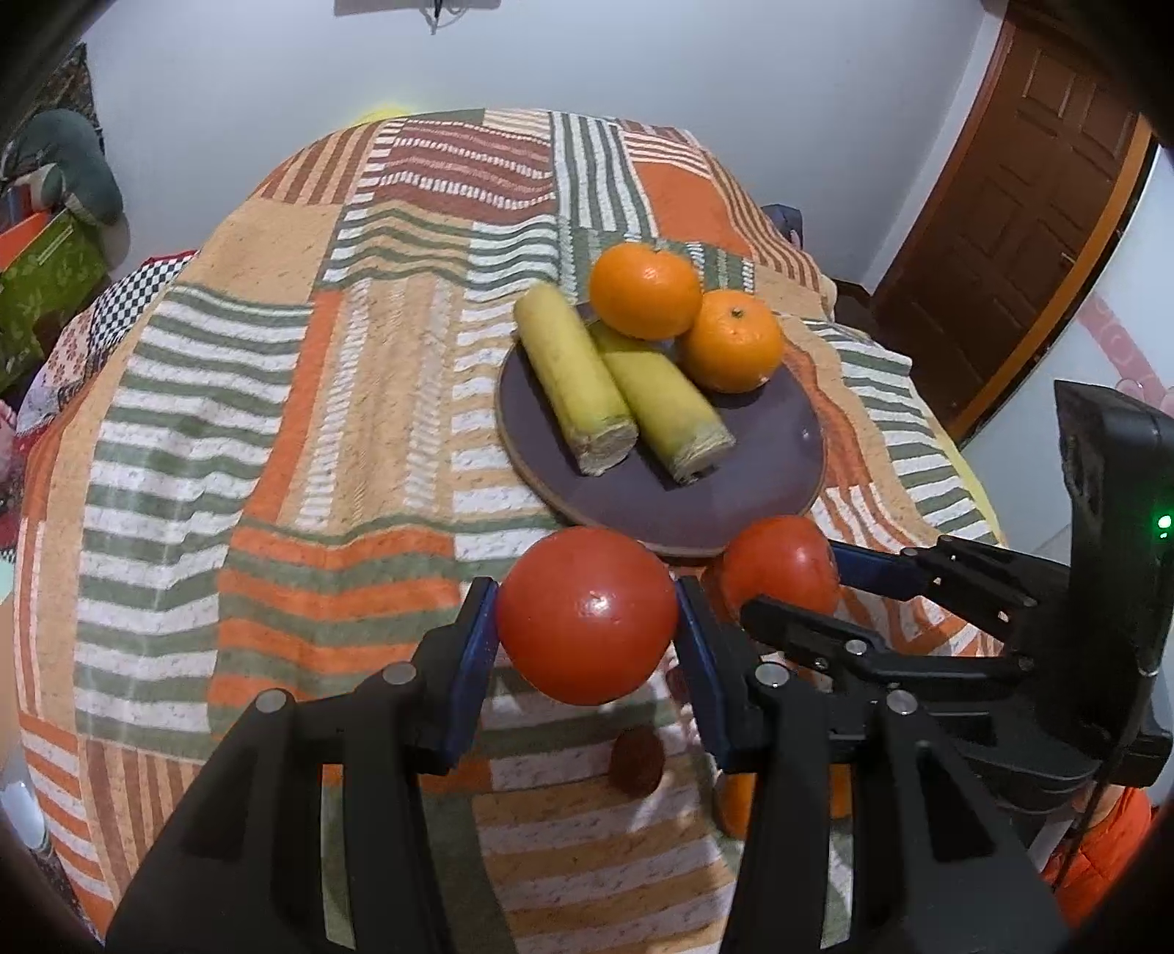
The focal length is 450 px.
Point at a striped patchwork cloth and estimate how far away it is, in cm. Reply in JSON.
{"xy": [293, 410], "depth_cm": 22.4}
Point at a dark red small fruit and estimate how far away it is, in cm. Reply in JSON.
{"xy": [636, 759], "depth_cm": 13.5}
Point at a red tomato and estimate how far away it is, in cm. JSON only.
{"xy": [587, 615], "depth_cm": 9.8}
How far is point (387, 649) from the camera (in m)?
0.157
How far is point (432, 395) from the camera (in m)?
0.234
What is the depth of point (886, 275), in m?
1.702
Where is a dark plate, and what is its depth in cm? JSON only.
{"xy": [763, 470], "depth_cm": 24.4}
